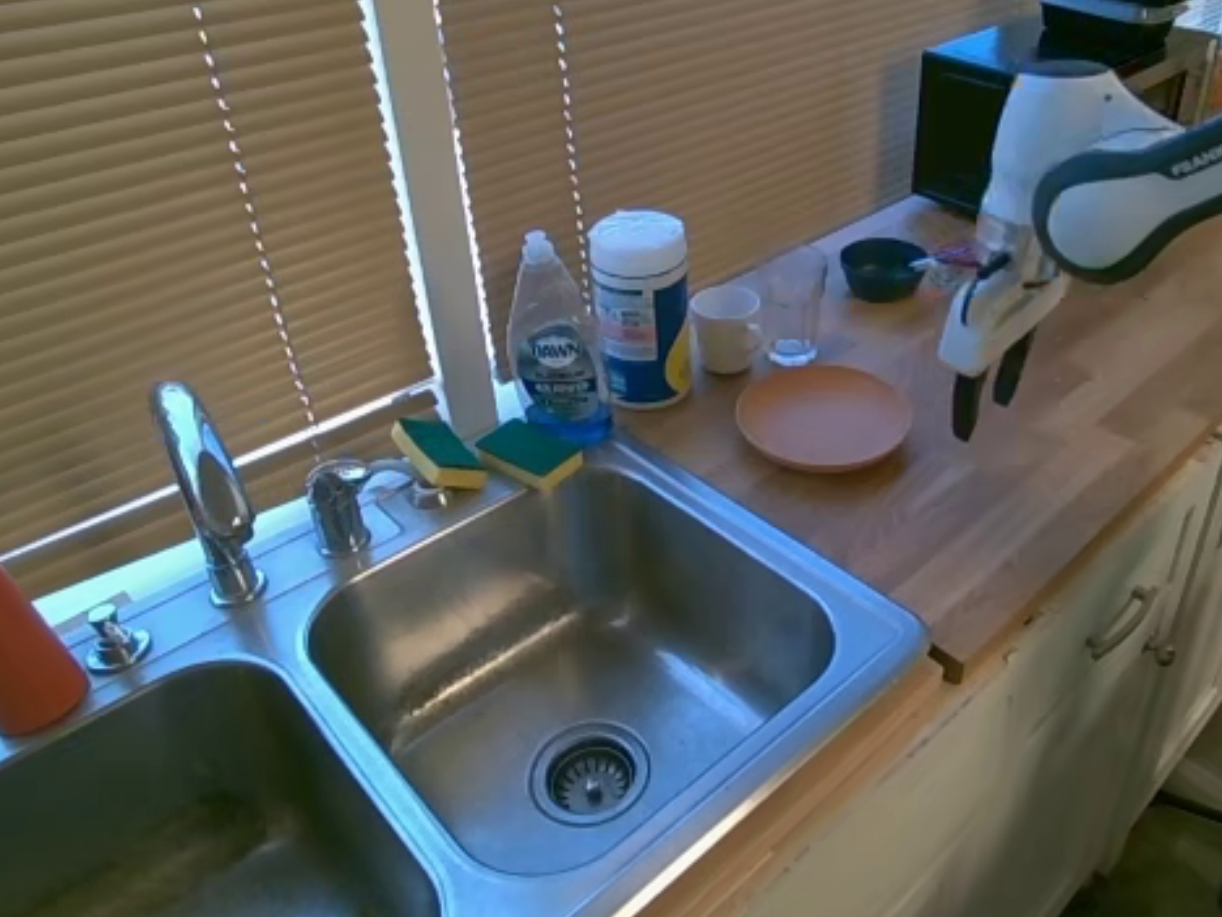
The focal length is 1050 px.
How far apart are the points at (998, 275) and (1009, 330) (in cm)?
6.0
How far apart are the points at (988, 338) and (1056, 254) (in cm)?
13.6
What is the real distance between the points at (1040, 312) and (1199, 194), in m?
0.284
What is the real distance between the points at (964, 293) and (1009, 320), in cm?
8.0
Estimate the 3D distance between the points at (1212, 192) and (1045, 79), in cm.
17.7
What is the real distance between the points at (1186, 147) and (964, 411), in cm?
34.2
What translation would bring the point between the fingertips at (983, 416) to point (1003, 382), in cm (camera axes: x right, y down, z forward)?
2.5, -3.3, 1.8
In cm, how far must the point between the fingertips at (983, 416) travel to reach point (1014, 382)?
4.8
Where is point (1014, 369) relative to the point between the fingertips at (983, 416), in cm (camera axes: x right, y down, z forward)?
3.2, -4.6, 0.4
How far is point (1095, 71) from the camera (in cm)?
83.5
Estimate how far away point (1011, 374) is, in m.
1.043
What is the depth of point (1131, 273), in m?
0.769
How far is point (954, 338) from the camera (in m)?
0.903
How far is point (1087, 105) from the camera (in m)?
0.834
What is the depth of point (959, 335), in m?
0.899
